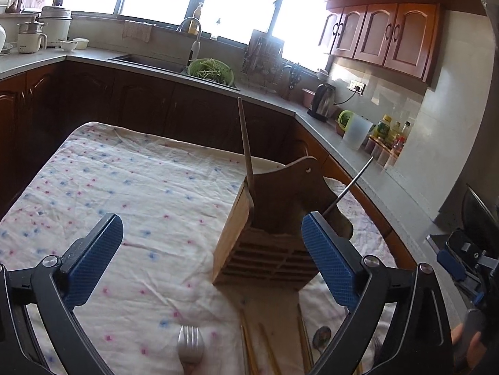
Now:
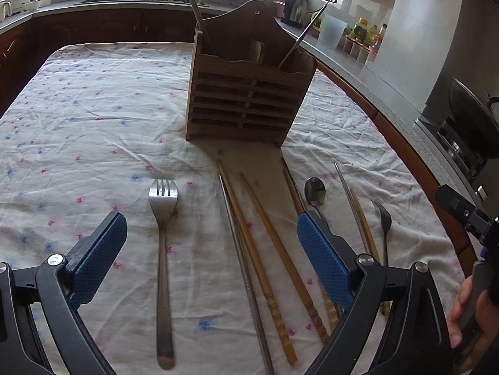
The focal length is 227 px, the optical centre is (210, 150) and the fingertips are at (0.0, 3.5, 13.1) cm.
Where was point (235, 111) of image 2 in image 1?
[266, 270]
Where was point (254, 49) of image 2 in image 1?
[298, 214]
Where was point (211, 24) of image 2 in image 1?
[259, 179]
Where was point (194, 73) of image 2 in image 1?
[237, 241]
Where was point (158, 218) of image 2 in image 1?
[185, 367]
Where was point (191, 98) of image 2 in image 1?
[227, 257]
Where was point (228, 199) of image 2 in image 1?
[245, 349]
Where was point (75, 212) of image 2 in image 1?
[104, 348]
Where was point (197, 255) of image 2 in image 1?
out of view
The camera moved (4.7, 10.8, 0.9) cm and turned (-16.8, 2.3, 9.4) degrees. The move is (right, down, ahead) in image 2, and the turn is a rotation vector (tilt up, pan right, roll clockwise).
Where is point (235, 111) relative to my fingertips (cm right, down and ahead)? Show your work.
Match in image 1: (266, 270)
Lens distortion: too large to triangulate
Depth ≈ 27.5 cm
Right of the camera = (x − centre x) × depth ÷ focal length = (235 − 210) × 27.5 ÷ 227 = 3.0 cm
Down from the camera = (y − centre y) × depth ÷ focal length = (111 − 150) × 27.5 ÷ 227 = -4.7 cm
Offset = (right, down, depth) − fingertips = (3.0, -4.7, 27.5) − (0.0, 3.5, 13.1) = (3.0, -8.2, 14.4) cm
Would the fingertips close on that exact spot? no
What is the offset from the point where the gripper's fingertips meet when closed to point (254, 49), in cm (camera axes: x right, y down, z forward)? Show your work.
Match in image 1: (298, 214)
Lens distortion: too large to triangulate
Depth ≈ 24.5 cm
Right of the camera ≈ 5.3 cm
Down from the camera ≈ -11.9 cm
Offset = (right, down, depth) − fingertips = (5.3, -11.9, 24.5) − (0.0, 3.5, 13.1) = (5.3, -15.4, 11.4) cm
Would the fingertips close on that exact spot? no
